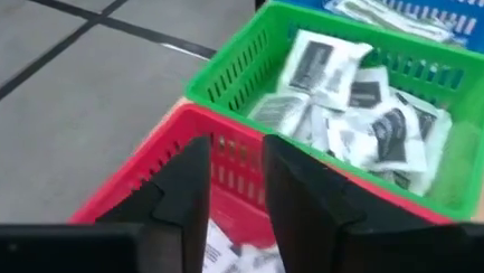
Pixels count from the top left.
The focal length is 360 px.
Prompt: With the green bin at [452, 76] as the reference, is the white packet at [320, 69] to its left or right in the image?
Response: Left.

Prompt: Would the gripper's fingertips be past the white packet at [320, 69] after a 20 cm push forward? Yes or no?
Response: Yes.

